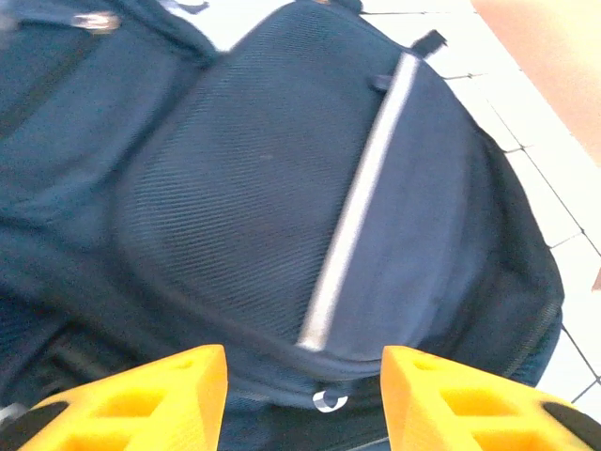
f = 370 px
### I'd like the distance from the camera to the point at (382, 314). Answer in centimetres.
17.9 cm

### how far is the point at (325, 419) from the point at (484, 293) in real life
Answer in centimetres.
11.3 cm

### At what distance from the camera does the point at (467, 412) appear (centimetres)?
7.4 cm

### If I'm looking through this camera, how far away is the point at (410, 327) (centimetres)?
18.4 cm

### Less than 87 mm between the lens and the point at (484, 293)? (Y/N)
N

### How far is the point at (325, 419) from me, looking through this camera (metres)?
0.181 m

